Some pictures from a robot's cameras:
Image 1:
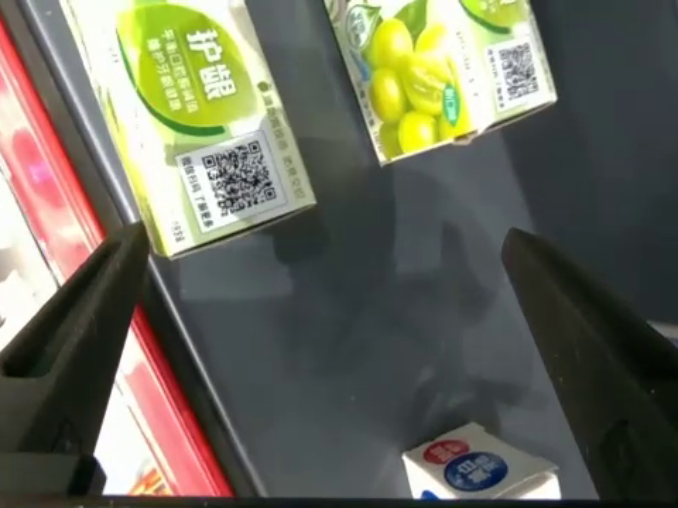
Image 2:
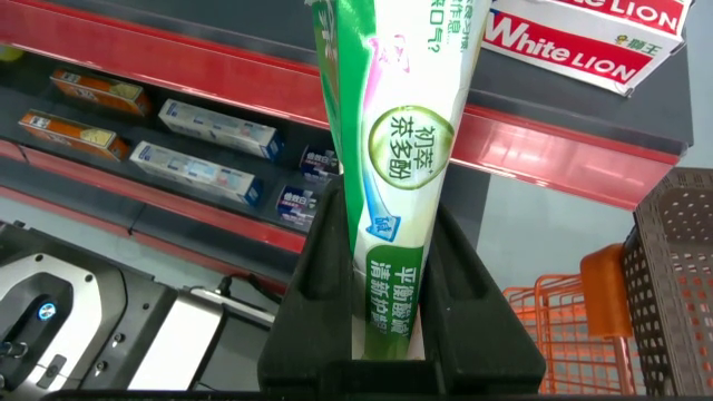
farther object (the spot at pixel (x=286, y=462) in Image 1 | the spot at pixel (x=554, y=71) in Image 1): the spot at pixel (x=554, y=71) in Image 1
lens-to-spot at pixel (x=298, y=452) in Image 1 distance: 17.9 cm
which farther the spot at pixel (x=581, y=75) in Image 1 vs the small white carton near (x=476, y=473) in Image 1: the spot at pixel (x=581, y=75) in Image 1
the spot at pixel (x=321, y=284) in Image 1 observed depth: 17.7 cm
